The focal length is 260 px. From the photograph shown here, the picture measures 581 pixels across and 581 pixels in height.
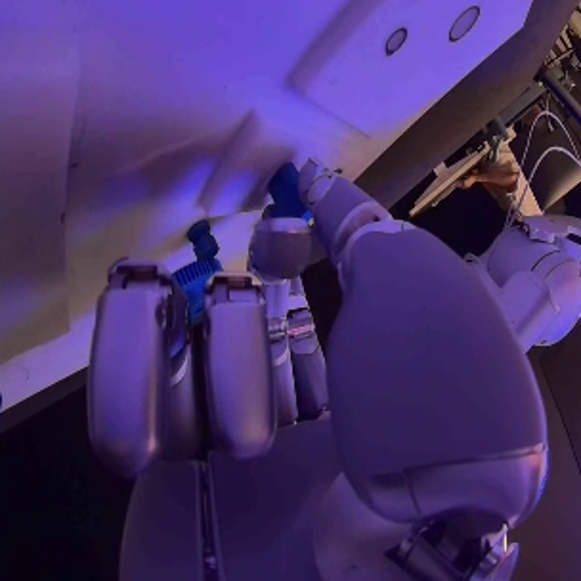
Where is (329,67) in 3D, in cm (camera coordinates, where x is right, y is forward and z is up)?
(1.3, 8.4, 6.9)

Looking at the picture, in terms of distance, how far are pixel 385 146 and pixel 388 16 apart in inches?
5.60

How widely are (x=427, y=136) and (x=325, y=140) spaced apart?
214mm

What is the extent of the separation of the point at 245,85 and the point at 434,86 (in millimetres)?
149

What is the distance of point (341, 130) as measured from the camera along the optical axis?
13.9 cm

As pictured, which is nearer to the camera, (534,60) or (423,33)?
(423,33)

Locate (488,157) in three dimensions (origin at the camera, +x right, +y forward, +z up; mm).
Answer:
(1122, 1113, 613)

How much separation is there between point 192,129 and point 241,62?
0.027 m

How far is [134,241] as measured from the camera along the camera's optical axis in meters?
0.116

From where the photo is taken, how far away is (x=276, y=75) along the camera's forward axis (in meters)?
0.084

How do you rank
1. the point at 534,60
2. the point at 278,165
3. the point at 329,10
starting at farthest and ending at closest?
the point at 534,60 > the point at 278,165 > the point at 329,10

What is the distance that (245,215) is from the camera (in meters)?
0.171

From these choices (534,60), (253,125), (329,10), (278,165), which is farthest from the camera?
(534,60)

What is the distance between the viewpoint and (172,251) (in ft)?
0.490

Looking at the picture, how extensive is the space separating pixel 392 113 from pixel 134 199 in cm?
15.8

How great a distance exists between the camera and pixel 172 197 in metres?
0.110

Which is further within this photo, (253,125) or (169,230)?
(169,230)

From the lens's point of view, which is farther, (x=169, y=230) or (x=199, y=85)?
(x=169, y=230)

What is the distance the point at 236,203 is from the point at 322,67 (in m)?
0.071

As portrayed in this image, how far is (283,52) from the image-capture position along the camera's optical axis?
7.7cm

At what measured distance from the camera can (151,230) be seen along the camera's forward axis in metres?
0.119

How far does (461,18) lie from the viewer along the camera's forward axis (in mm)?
80

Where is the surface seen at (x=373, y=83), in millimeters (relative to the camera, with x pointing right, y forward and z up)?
(38, 106, 82)
